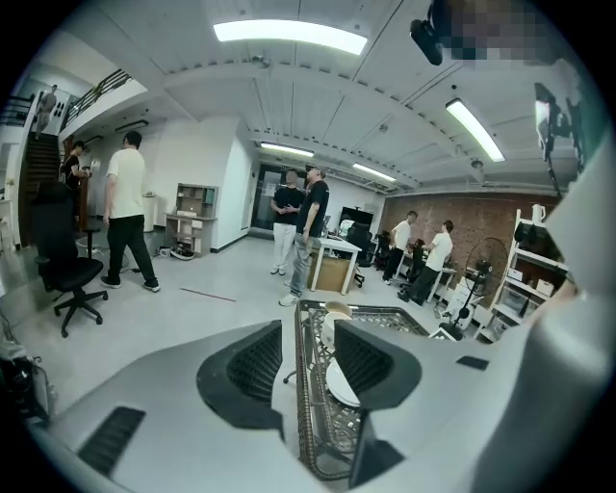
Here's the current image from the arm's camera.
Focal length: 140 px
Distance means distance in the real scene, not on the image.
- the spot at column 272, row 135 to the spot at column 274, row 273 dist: 3.3 m.
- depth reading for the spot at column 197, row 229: 2.2 m.
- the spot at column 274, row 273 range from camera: 2.5 m.
